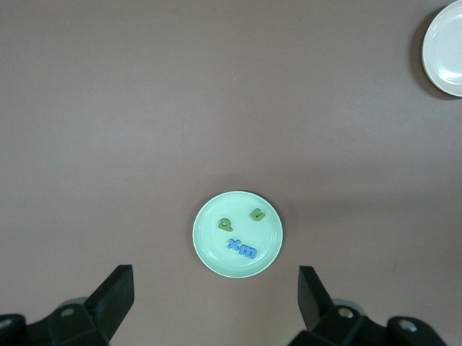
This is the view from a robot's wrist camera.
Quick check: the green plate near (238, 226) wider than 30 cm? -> no
